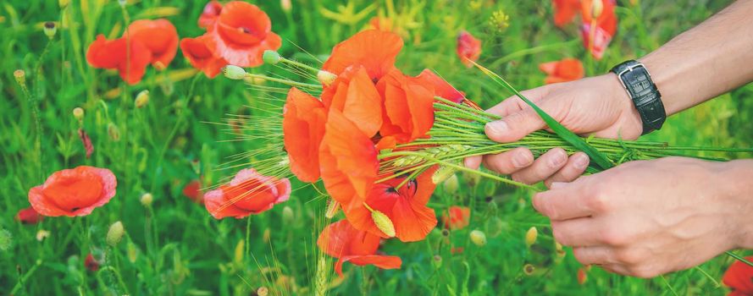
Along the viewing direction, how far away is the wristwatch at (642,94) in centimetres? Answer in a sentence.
The wristwatch at (642,94) is at a depth of 93.9 cm.
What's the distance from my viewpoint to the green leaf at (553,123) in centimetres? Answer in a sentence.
From the lens, the green leaf at (553,123) is about 84.4 cm away.
